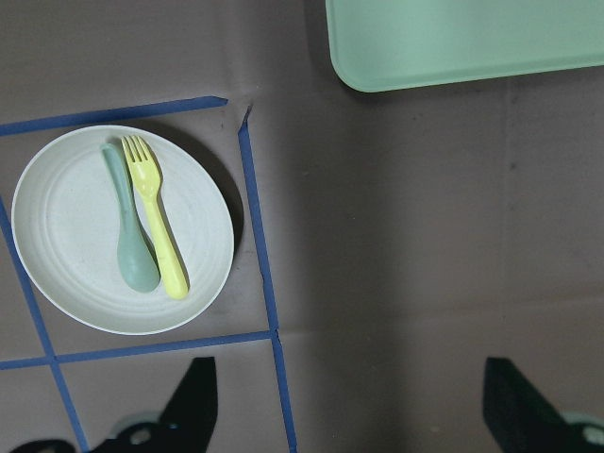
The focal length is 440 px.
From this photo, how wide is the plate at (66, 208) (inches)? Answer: My estimate is 7.8 in.
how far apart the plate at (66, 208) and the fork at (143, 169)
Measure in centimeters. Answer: They're about 9.4 cm apart.
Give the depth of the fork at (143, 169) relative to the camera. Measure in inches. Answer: Roughly 15.0 in.
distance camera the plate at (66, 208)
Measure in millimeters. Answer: The depth is 410 mm.
